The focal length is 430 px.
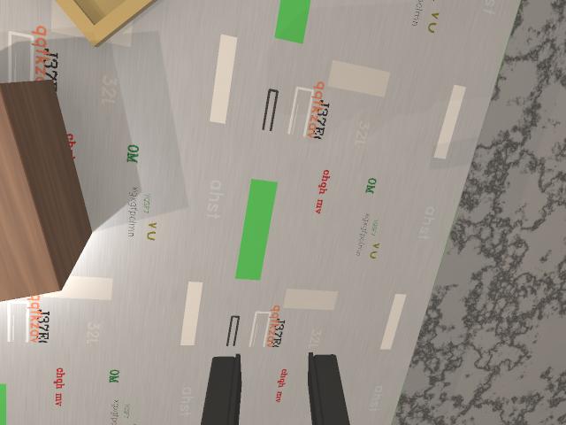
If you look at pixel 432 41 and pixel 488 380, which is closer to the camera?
pixel 432 41

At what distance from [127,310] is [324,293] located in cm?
14.0

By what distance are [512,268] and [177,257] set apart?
1181 millimetres

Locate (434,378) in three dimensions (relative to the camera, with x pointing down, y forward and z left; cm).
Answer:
(49.6, 127.4, -45.3)

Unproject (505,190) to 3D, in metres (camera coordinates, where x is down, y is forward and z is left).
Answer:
(-0.057, 1.122, -0.585)

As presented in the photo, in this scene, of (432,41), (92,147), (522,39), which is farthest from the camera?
(522,39)

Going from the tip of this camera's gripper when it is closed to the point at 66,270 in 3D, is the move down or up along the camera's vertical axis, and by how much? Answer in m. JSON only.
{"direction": "up", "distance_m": 0.022}

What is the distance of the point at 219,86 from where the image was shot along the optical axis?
0.845 ft

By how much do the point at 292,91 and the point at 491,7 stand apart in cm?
14.5

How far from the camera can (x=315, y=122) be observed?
0.278m

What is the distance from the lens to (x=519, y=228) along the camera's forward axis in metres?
1.172

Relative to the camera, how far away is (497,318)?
4.121 feet

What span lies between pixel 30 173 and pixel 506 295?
132.2cm

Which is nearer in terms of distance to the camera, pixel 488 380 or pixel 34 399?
pixel 34 399

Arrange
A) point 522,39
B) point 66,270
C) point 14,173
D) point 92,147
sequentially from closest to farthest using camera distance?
1. point 14,173
2. point 66,270
3. point 92,147
4. point 522,39

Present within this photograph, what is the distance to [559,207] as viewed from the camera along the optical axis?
1.180 meters

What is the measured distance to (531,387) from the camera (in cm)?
138.4

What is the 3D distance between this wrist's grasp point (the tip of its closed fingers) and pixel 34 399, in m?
0.243

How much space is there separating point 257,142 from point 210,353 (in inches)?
6.26

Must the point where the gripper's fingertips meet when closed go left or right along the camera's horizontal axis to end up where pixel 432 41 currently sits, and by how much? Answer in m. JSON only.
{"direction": "right", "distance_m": 0.101}

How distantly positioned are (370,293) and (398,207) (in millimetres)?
71

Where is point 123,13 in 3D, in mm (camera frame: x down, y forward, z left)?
(-104, 224, 84)

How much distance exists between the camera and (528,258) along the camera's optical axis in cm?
121.2

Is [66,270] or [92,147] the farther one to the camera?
[92,147]

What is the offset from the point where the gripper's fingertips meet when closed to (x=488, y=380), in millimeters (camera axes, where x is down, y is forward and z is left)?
(473, 1192, -644)

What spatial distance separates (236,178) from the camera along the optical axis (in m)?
0.278

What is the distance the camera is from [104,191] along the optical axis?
0.261 metres
